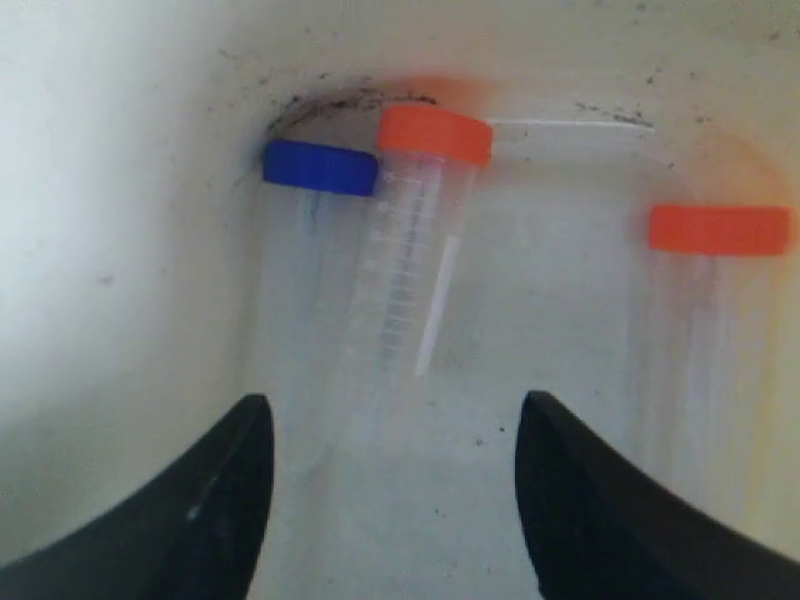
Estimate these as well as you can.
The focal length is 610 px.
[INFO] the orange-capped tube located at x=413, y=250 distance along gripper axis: 92 millimetres.
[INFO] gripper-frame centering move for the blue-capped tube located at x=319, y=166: Left 22 millimetres, up 38 millimetres.
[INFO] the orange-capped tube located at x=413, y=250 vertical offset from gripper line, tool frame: Up 8 millimetres.
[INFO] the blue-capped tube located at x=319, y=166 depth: 182 millimetres.
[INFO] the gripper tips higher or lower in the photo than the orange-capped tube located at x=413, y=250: Lower.
